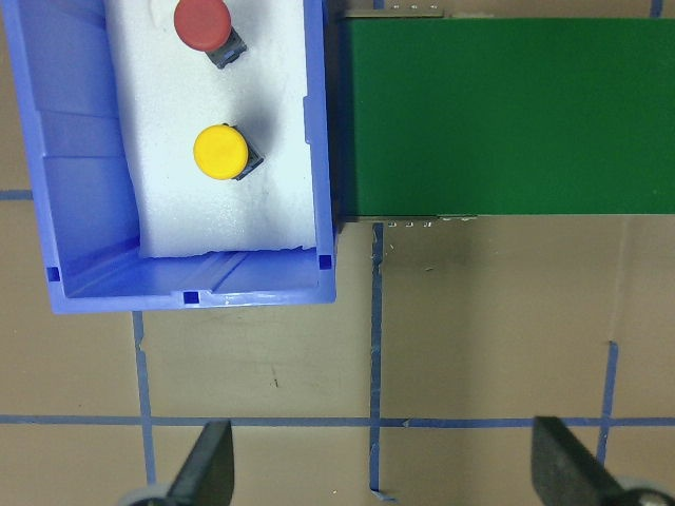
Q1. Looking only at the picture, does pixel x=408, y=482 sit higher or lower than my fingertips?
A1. Lower

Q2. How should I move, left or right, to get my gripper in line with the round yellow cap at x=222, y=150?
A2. Left

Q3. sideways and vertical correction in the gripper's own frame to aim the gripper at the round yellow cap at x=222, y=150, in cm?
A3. 9.8 centimetres left; 11.0 centimetres up

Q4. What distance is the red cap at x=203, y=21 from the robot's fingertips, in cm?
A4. About 29.4 centimetres

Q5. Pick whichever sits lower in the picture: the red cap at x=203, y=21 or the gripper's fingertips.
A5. The gripper's fingertips

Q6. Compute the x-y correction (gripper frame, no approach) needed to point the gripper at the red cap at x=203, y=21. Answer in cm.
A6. 10.7 centimetres left; 19.5 centimetres up

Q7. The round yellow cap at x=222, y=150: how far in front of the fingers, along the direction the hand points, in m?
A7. About 0.199 metres

